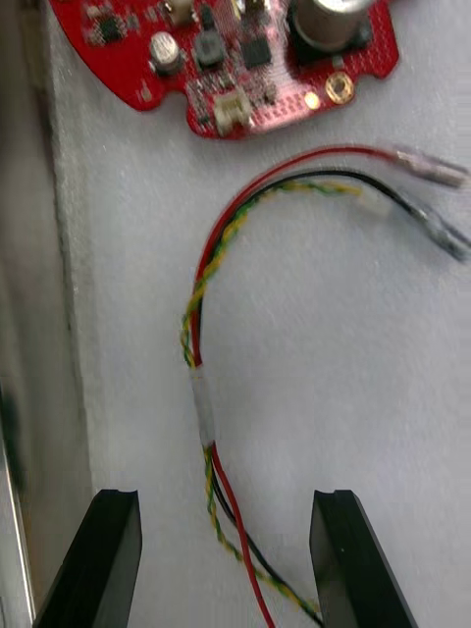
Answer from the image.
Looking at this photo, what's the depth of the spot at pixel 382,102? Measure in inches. around 3.7 in
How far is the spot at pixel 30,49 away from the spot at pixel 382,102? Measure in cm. around 9.4 cm
